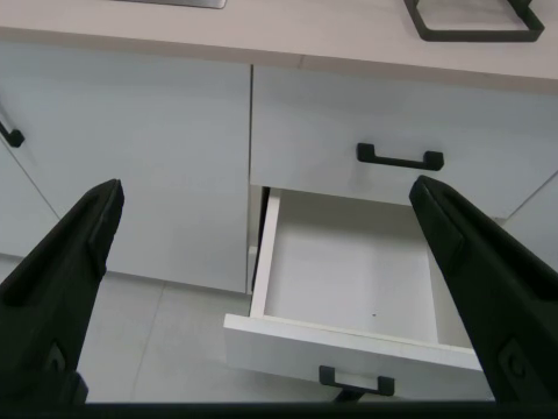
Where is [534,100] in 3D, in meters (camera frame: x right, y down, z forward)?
(0.247, -0.106, 0.389)

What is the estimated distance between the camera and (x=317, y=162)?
49.0 centimetres

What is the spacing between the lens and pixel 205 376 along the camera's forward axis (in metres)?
0.829

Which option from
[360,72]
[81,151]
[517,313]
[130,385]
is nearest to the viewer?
[517,313]

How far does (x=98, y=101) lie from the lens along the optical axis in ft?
1.438

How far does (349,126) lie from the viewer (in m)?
0.436

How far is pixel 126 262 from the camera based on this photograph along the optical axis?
2.570 feet

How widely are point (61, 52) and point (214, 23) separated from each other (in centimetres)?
17.2

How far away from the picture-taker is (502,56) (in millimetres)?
372

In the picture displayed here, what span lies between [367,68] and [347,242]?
1.256ft

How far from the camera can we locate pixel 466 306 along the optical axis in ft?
0.337

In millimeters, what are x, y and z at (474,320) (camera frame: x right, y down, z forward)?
(49, 28, 99)

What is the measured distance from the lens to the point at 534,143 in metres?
0.435

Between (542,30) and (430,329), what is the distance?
429mm

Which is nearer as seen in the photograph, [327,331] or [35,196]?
[327,331]

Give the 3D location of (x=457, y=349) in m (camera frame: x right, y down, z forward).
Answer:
(0.210, 0.167, 0.464)

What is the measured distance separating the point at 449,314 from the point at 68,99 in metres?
0.621

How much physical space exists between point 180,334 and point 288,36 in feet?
2.391

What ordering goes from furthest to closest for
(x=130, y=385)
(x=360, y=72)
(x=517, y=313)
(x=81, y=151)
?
(x=130, y=385) → (x=81, y=151) → (x=360, y=72) → (x=517, y=313)

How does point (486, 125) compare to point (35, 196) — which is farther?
point (35, 196)

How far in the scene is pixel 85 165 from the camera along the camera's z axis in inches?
21.15

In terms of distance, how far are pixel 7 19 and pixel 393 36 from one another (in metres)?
0.393
